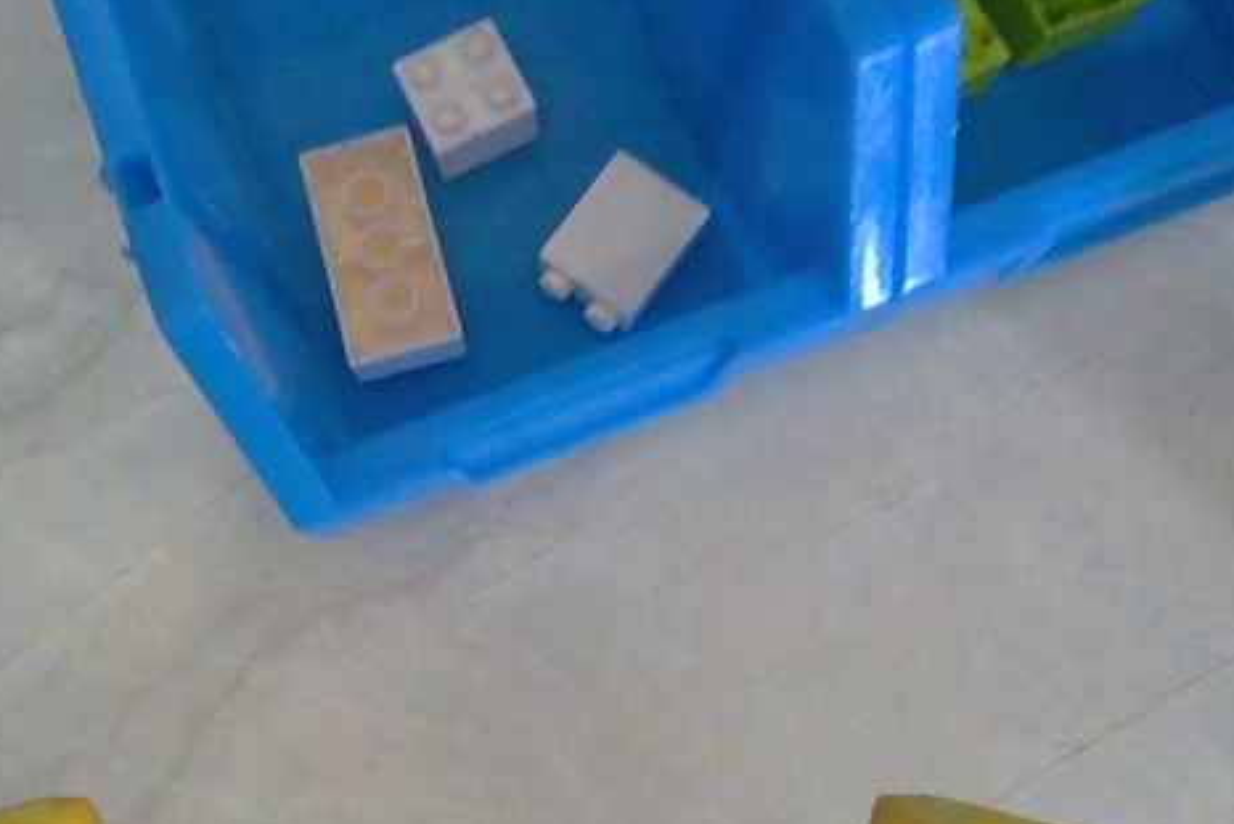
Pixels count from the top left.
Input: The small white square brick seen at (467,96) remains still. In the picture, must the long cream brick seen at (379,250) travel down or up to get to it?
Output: up
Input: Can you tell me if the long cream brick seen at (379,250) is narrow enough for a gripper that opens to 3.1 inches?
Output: yes
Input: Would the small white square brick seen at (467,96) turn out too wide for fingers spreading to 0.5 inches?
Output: yes
